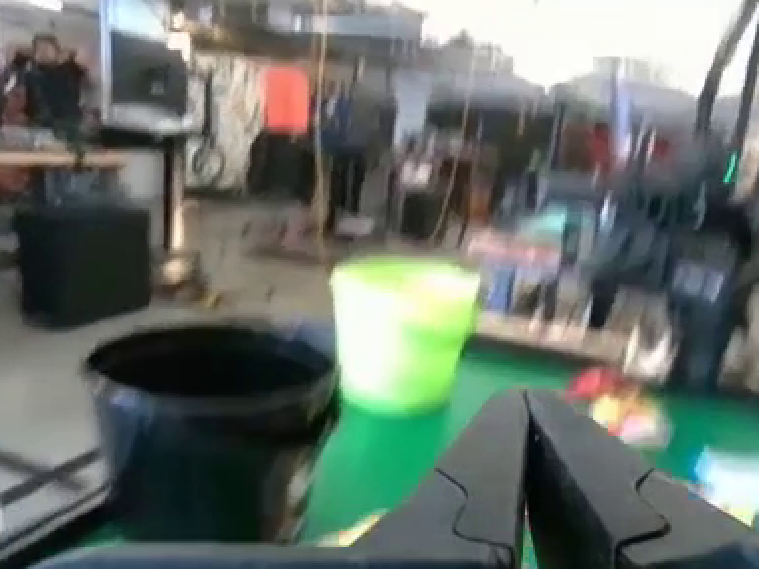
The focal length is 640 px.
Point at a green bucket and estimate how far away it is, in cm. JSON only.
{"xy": [433, 304], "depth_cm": 57.7}
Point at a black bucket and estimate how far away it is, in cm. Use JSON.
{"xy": [199, 470], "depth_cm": 33.1}
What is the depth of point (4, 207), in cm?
326.8
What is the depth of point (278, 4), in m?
4.848
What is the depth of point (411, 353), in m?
0.590
